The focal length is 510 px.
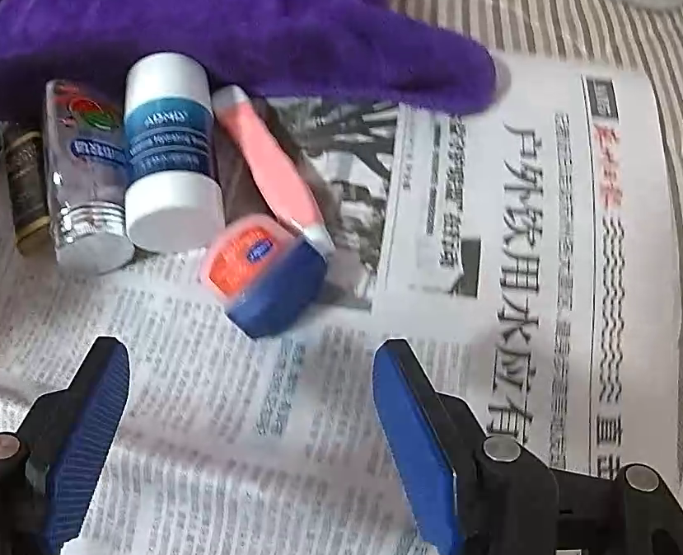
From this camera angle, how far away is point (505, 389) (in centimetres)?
15.9

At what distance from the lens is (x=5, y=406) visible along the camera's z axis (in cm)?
15.3

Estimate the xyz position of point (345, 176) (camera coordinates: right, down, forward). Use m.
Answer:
(0.002, -0.038, 0.192)

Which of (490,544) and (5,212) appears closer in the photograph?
(490,544)

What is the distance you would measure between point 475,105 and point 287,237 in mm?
94

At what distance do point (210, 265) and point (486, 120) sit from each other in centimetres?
12.2

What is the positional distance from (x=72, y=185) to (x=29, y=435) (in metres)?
0.119

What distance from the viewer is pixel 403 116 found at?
0.651 ft

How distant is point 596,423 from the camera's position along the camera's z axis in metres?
0.151

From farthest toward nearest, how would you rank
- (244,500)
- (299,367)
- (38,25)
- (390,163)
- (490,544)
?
(38,25) > (390,163) > (299,367) > (244,500) > (490,544)

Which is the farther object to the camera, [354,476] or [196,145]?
[196,145]

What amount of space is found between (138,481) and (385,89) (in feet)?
0.564

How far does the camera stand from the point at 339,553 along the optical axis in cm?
14.1

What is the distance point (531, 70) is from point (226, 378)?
17.4 centimetres

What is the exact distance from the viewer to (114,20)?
23.4cm

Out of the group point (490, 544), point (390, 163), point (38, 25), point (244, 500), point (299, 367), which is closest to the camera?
point (490, 544)

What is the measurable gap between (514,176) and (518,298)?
0.047 metres

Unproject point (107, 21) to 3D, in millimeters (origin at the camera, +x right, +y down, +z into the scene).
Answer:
(-128, -142, 234)

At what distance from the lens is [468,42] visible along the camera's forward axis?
0.178 m

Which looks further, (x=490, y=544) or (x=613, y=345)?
(x=613, y=345)

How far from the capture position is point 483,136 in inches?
7.52

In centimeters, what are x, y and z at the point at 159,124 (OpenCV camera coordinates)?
(-6.5, -5.5, 16.8)

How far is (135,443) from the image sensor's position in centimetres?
14.9
